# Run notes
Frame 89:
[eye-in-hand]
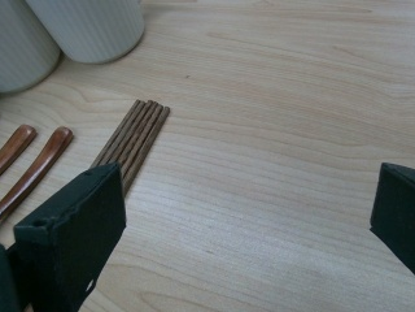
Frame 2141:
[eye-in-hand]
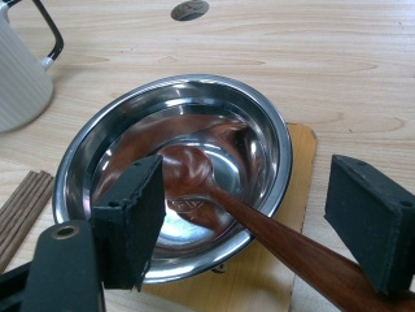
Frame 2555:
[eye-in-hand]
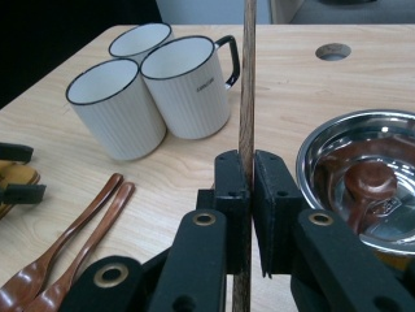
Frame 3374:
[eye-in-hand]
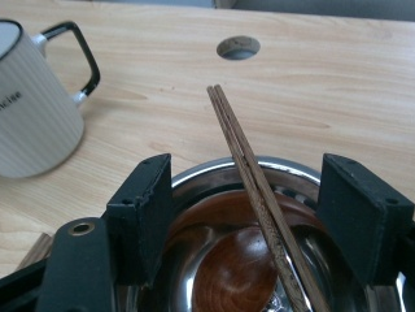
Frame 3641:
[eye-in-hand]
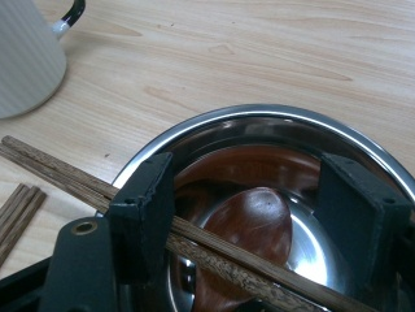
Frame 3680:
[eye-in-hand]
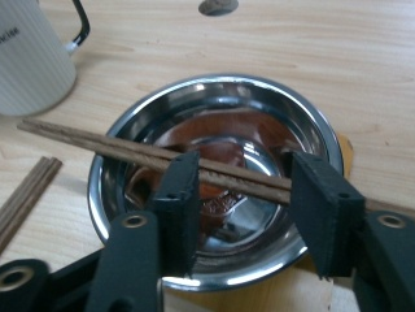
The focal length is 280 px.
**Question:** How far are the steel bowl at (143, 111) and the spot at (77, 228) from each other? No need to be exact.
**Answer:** As the crow flies, the steel bowl at (143, 111) to the spot at (77, 228) is 9 cm.

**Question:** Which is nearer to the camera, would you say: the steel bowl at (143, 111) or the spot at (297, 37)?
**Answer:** Comparing the steel bowl at (143, 111) with the spot at (297, 37), the nearer to the camera is the steel bowl at (143, 111).

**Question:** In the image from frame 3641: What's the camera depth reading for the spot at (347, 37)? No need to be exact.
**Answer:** Seen from the camera, the spot at (347, 37) lies at a depth of 22 cm.

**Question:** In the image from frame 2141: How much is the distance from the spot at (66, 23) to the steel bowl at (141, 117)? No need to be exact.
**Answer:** The segment joining the spot at (66, 23) and the steel bowl at (141, 117) has a length of 29 cm.

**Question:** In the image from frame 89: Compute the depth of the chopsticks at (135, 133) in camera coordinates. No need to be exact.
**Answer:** The chopsticks at (135, 133) sit 21 cm from the camera.

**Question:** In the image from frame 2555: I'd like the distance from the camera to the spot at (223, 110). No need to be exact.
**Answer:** The scene depth at the spot at (223, 110) is 34 cm.

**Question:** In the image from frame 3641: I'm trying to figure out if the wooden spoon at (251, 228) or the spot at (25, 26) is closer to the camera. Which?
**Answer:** In the comparison between the wooden spoon at (251, 228) and the spot at (25, 26), the closer to the camera is the wooden spoon at (251, 228).

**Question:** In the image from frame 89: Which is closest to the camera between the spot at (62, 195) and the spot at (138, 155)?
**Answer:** Between the spot at (62, 195) and the spot at (138, 155), the one more in the foreground is the spot at (62, 195).

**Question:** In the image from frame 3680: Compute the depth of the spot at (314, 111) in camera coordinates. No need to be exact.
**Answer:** The scene depth at the spot at (314, 111) is 16 cm.

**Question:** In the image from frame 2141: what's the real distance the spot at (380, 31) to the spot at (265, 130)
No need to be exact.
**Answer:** The 3D distance between the spot at (380, 31) and the spot at (265, 130) comes to 19 cm.

